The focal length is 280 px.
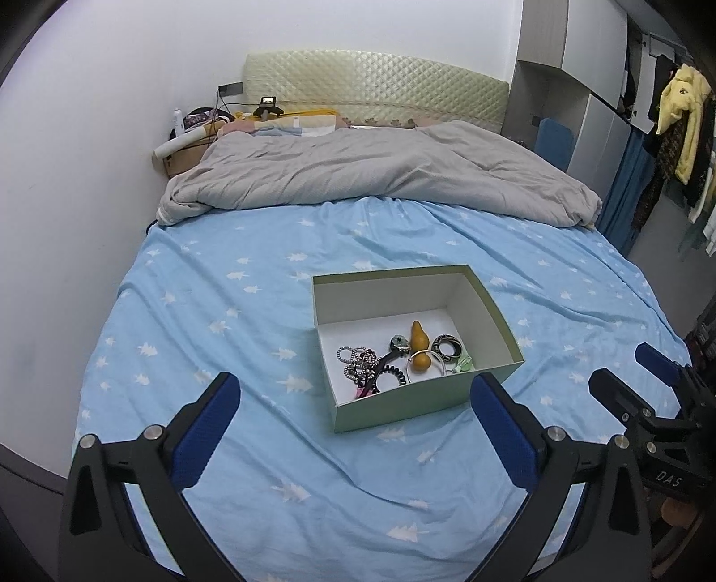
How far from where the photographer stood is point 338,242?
22.67 inches

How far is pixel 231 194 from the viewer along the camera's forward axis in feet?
2.054

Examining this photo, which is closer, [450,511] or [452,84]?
[450,511]

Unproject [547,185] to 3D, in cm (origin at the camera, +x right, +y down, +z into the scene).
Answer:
(74.4, -42.0, 80.6)

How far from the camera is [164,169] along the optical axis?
1.148 meters

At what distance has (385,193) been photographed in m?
0.725

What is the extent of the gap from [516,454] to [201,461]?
4.02 inches

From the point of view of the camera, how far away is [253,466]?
0.268 m

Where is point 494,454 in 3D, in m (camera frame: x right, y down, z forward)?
(0.190, 0.216, 0.292)

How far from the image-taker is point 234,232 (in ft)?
1.951

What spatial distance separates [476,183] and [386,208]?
0.304m

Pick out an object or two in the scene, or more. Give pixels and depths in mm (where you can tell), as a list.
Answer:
- black patterned bangle (449, 349)
- open pale green box (403, 408): 294 mm
- crumpled grey duvet (376, 179): 692 mm
- blue star-print bed sheet (251, 323): 419 mm
- orange gourd pendant (419, 343): 396 mm

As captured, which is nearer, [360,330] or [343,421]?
[343,421]

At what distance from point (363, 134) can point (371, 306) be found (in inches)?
38.31

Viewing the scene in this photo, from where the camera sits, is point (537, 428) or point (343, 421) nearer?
point (537, 428)

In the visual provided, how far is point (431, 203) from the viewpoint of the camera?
0.729m

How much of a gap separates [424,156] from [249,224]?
538 millimetres

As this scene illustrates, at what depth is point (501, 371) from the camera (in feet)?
0.950
